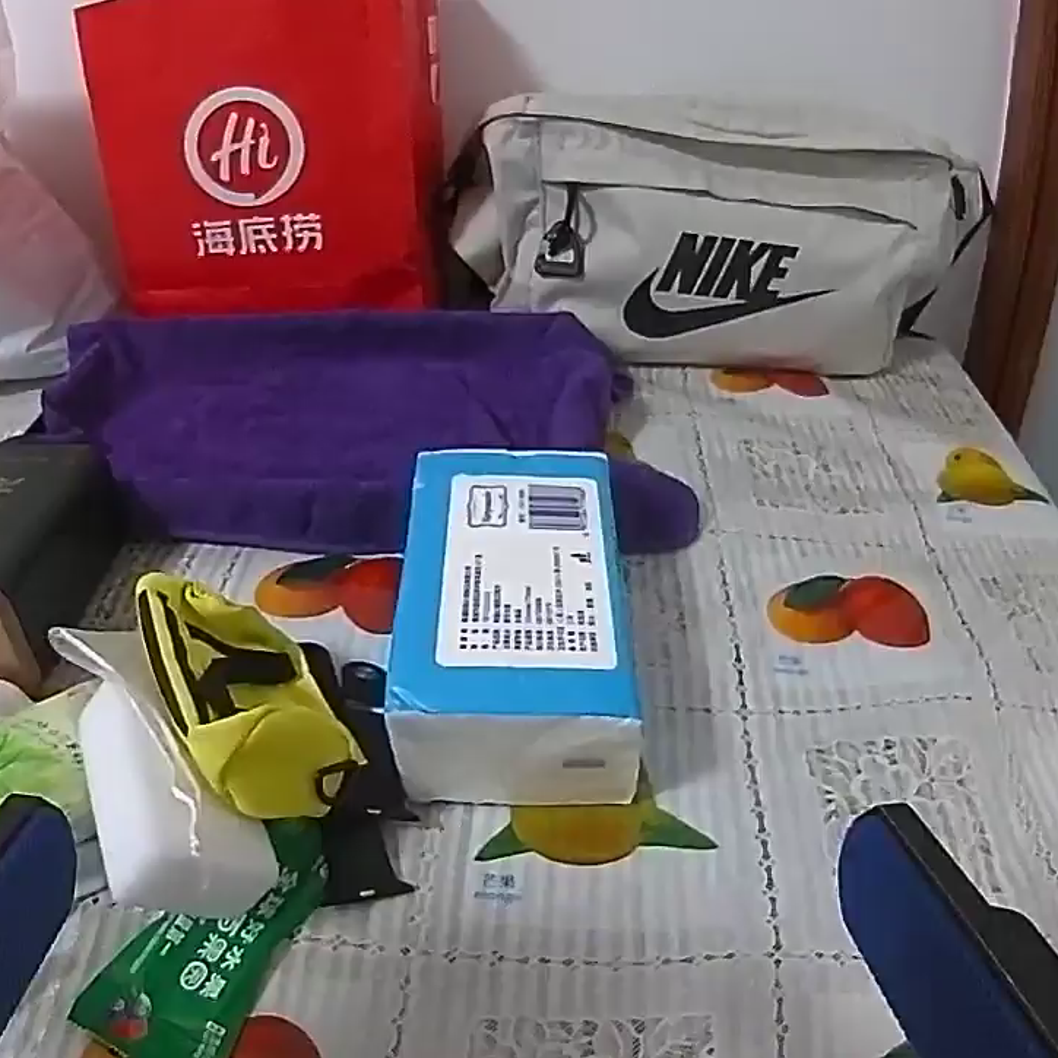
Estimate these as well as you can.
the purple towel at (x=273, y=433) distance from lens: 542 mm.
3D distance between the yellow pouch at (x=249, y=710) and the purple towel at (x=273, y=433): 291 mm.
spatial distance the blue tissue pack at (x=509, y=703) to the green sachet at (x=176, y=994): 153 mm.
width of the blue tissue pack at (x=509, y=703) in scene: 86 mm.
